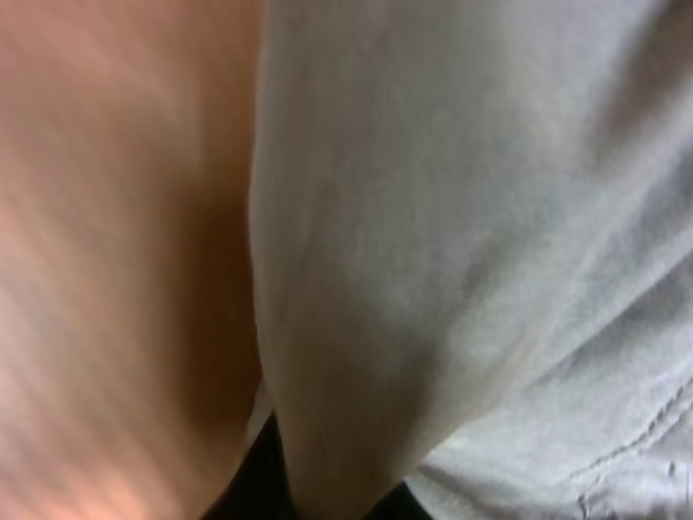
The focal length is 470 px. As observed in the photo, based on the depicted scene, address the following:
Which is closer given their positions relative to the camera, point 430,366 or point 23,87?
point 23,87

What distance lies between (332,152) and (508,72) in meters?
0.06

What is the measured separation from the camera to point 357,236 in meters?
0.12

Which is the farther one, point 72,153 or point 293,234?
point 293,234

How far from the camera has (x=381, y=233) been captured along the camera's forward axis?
0.418ft

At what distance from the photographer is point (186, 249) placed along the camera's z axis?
107 millimetres

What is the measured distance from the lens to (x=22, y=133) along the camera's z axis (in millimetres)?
87

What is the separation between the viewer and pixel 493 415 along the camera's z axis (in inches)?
6.50

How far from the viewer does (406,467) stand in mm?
150

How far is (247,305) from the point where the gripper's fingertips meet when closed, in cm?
3.6

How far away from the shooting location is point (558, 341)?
16.8 cm

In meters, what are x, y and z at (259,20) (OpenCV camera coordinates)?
(-0.019, -0.052, 0.101)

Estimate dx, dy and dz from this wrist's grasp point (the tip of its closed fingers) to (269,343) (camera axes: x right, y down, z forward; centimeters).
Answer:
(-1.3, -1.3, 2.2)

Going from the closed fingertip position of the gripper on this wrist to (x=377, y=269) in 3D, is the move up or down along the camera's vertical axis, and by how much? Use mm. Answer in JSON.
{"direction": "up", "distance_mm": 31}

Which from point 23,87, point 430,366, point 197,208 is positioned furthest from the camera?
point 430,366

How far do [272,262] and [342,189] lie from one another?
0.03 m

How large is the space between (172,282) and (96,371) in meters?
0.03

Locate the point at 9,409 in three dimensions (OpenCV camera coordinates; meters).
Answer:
(-0.073, 0.032, 0.096)

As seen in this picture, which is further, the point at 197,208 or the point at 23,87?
the point at 197,208

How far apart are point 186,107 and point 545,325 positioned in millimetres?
132

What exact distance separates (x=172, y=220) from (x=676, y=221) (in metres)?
0.18

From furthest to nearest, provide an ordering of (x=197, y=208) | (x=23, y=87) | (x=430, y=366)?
(x=430, y=366) → (x=197, y=208) → (x=23, y=87)

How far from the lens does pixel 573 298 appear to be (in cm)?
16.6

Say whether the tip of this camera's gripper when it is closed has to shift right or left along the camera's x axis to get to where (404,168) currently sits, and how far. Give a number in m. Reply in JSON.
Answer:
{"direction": "right", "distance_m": 0.021}

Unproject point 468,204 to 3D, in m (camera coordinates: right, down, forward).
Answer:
(0.035, -0.016, 0.138)

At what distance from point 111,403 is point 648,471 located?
22.4cm

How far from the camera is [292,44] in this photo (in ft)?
0.35
